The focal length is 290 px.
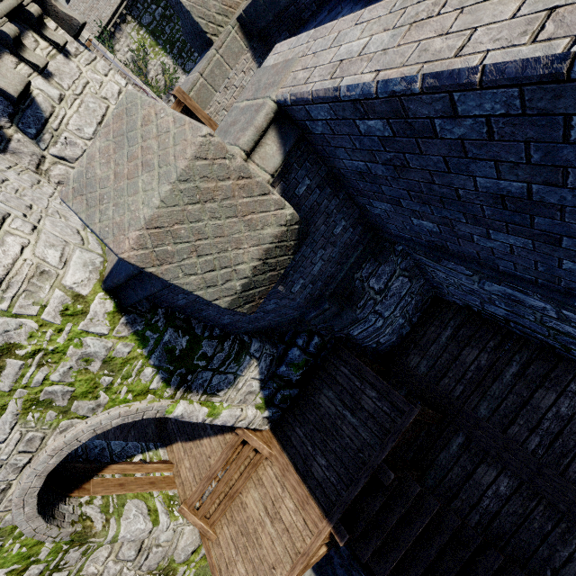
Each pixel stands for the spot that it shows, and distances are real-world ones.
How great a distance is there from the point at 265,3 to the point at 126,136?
18.7ft

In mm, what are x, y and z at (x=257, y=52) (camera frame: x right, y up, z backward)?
(-714, 5570, -6816)

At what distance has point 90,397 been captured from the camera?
15.6 feet

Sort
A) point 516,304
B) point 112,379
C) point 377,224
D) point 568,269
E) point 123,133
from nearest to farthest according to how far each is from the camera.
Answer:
1. point 568,269
2. point 123,133
3. point 377,224
4. point 112,379
5. point 516,304

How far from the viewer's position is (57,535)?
5398mm

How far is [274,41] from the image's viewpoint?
268 inches

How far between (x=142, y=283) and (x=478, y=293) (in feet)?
20.6

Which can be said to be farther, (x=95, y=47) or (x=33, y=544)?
(x=95, y=47)

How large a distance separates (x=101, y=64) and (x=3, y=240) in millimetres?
7237

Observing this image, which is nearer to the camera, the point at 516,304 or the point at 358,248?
the point at 358,248

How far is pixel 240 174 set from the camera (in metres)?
2.71

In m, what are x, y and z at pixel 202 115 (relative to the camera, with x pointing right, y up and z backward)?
(-1.97, 3.96, -6.62)

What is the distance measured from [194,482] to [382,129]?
875 centimetres

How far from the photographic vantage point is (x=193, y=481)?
7.50m

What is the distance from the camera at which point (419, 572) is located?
512cm

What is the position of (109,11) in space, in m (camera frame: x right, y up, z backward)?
(-16.58, 25.69, -26.73)

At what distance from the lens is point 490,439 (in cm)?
619

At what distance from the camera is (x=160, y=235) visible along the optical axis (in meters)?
2.55

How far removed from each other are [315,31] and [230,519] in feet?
30.8

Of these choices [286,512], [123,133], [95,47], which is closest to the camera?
[123,133]

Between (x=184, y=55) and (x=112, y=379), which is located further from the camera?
(x=184, y=55)

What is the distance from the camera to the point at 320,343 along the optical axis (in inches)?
278

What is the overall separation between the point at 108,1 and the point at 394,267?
37.7 m
